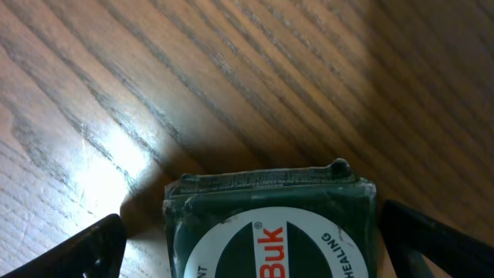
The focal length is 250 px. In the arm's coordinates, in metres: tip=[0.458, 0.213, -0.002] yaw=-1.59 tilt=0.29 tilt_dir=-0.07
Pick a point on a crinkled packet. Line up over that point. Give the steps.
Crinkled packet: at (279, 223)
Where the gripper would land: (244, 229)
Error right in the image ~ 0.011 m
Error up in the image ~ 0.012 m
Image right, in the arm's axes = (cos(yaw), sin(yaw)) = (cos(-1.59), sin(-1.59)) = (-0.019, -1.000)
Image up, in the arm's axes = (-sin(yaw), cos(yaw)) = (1.000, -0.019)
Move = error right * image right + error up * image up = 0.011 * (-0.019, -1.000) + 0.012 * (1.000, -0.019) = (0.012, -0.011) m
Target = tip + move = (0.458, 0.213) + (0.012, -0.011) = (0.470, 0.202) m
Distance to move = sqrt(0.012**2 + (-0.011)**2) = 0.016 m
Already lined up (within 0.02 m)? 0.016 < 0.02, so yes
